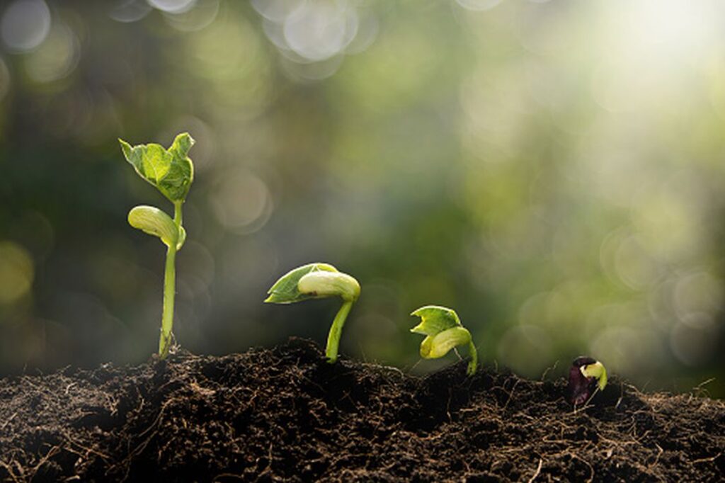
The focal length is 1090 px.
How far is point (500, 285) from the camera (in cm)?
62.4
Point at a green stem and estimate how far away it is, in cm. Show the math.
Pixel: (169, 292)
Endpoints: (163, 358), (178, 202)
Size in the image = √((178 - 163)² + (358 - 202)²) = 157 px
Real size ≈ 6.8 cm
Depth = focal length · real size / size in the image = 1090 · 6.8 / 157 = 47.2 cm
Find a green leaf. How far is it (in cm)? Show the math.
Pixel: (163, 165)
Endpoints: (118, 141), (192, 180)
Size in the image = √((192 - 118)² + (180 - 141)²) = 84 px
Real size ≈ 3.5 cm
Depth = focal length · real size / size in the image = 1090 · 3.5 / 84 = 45.4 cm
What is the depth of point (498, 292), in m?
0.623
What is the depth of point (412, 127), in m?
0.623
